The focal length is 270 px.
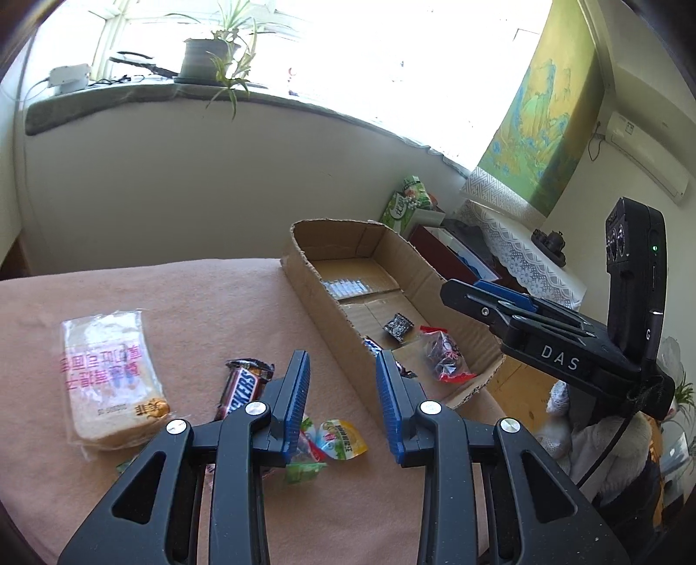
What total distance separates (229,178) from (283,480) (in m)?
0.64

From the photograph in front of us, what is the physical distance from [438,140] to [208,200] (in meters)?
1.81

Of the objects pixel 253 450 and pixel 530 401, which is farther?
pixel 530 401

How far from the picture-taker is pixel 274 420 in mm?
73

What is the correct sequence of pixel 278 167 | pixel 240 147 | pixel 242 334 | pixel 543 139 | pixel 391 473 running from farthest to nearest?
1. pixel 543 139
2. pixel 278 167
3. pixel 240 147
4. pixel 242 334
5. pixel 391 473

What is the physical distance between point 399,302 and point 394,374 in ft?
0.90

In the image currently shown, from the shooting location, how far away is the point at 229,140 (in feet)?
1.68

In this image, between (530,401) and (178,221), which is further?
(530,401)

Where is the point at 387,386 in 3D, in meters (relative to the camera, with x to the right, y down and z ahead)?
(0.016, 0.035, 0.092)

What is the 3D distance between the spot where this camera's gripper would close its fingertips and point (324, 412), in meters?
0.11

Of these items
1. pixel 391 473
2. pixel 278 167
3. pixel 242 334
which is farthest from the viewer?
pixel 278 167

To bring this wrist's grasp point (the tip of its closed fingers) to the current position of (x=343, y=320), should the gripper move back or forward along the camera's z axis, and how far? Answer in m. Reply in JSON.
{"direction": "forward", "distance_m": 0.093}

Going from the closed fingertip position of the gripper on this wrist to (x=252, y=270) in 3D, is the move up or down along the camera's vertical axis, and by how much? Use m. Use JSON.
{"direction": "up", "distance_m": 0.057}

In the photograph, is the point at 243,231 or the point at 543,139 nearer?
the point at 243,231

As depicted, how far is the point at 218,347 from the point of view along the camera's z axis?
0.728 ft

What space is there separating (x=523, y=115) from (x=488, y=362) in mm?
1209

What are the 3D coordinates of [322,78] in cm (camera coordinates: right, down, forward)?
(-10.8, -110.6, 108.1)

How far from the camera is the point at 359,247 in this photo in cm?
40.1

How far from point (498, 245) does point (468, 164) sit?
37.5cm

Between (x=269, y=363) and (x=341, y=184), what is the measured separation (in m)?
0.66

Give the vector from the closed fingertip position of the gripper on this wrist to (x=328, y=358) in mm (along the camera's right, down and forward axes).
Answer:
(-14, 34, 129)

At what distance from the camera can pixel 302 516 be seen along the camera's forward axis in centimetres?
13.7

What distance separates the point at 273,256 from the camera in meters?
0.82

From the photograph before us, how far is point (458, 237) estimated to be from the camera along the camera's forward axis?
3.150 ft

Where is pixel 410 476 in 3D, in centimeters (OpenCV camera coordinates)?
(5.9, 16.4, 18.6)

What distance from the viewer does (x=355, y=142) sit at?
68.0 centimetres

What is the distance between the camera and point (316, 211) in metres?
0.79
